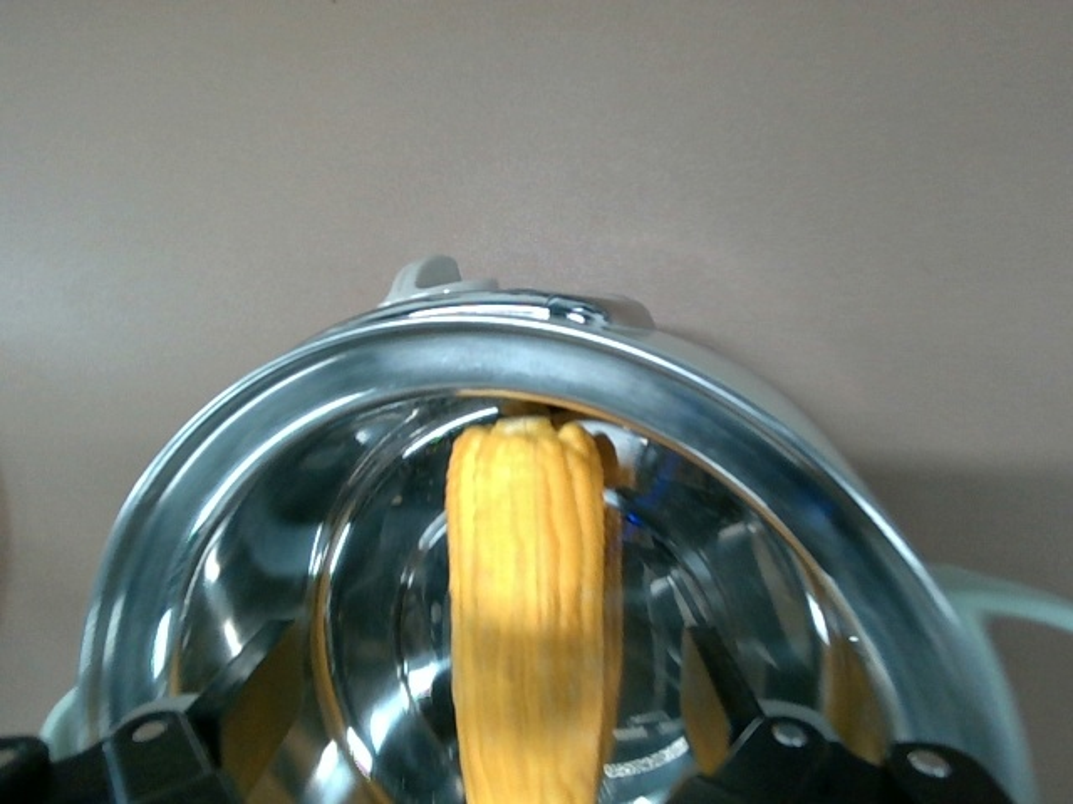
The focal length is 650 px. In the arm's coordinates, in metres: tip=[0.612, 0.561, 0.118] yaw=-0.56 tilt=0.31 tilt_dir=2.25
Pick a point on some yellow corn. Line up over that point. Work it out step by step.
Yellow corn: pixel (528, 587)
Where the gripper would land: (500, 637)
Error right in the picture: about 0.008 m
Error up in the picture: about 0.013 m
Picture right, in the arm's axes = (cos(yaw), sin(yaw)) = (cos(-0.56), sin(-0.56)) = (0.847, -0.531)
Picture up, in the arm's axes = (-sin(yaw), cos(yaw)) = (0.531, 0.847)
Move = error right * picture right + error up * picture up = 0.008 * (0.847, -0.531) + 0.013 * (0.531, 0.847) = (0.014, 0.007) m
Goal = tip + move = (0.612, 0.561) + (0.014, 0.007) = (0.626, 0.568) m
Length of the move = sqrt(0.014^2 + 0.007^2) = 0.016 m
Already lined up (within 0.02 m)? 0.016 < 0.02, so yes
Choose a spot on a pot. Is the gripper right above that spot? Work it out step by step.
Pot: pixel (503, 342)
Where the gripper would land: (500, 637)
Error right in the picture: about 0.008 m
Error up in the picture: about 0.074 m
Picture right, in the arm's axes = (cos(yaw), sin(yaw)) = (cos(-0.56), sin(-0.56)) = (0.847, -0.531)
Picture up, in the arm's axes = (-sin(yaw), cos(yaw)) = (0.531, 0.847)
Move = error right * picture right + error up * picture up = 0.008 * (0.847, -0.531) + 0.074 * (0.531, 0.847) = (0.046, 0.058) m
Goal = tip + move = (0.612, 0.561) + (0.046, 0.058) = (0.658, 0.619) m
Length of the move = sqrt(0.046^2 + 0.058^2) = 0.074 m
Lined up (within 0.02 m)? 0.074 >= 0.02, so no
